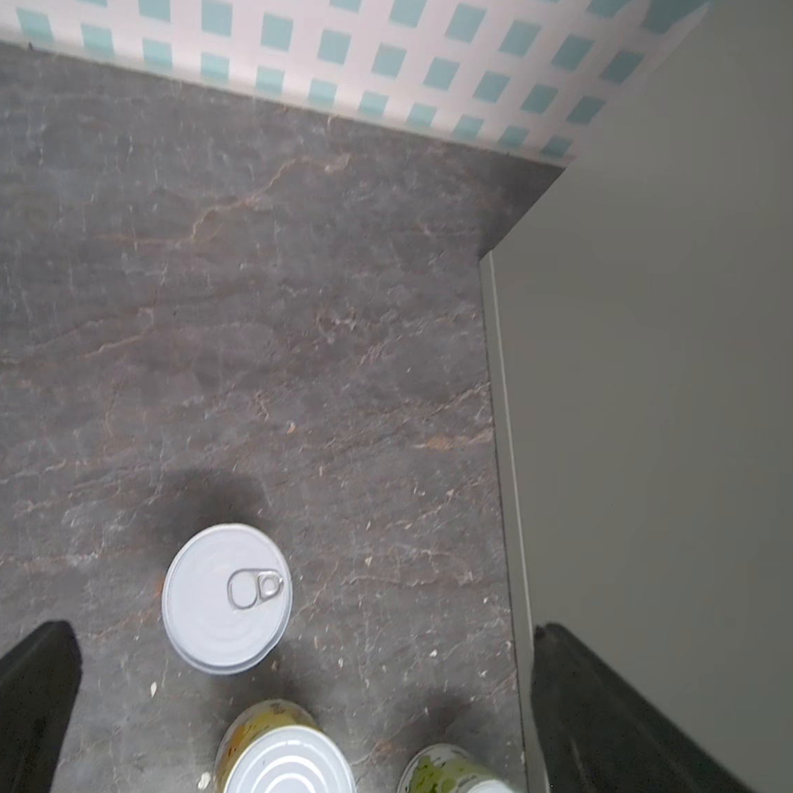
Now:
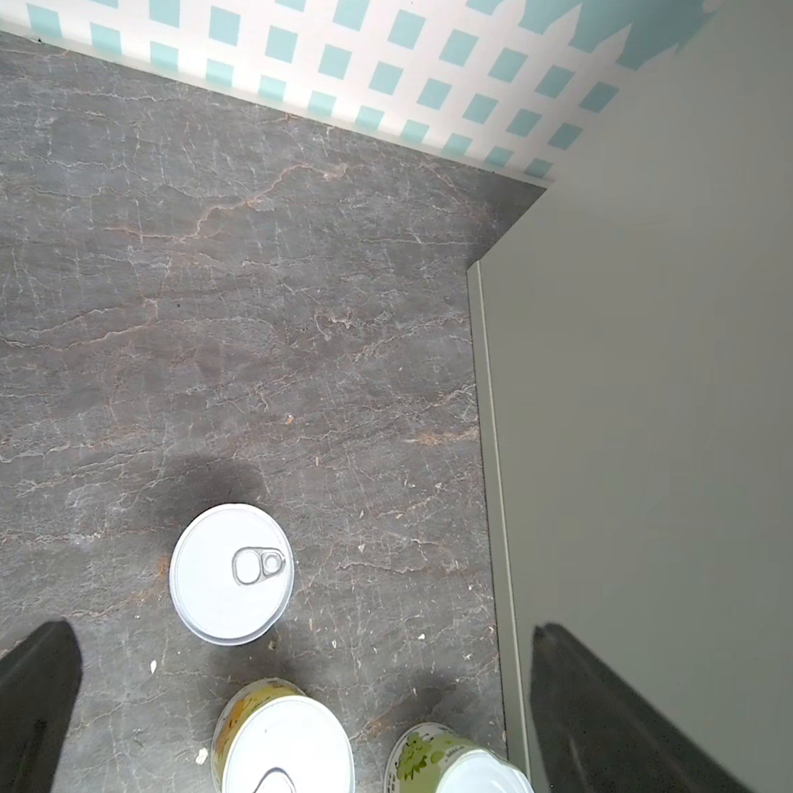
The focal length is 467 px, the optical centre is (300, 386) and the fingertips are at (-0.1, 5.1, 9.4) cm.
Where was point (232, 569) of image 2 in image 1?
[228, 593]
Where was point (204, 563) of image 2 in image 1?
[199, 588]
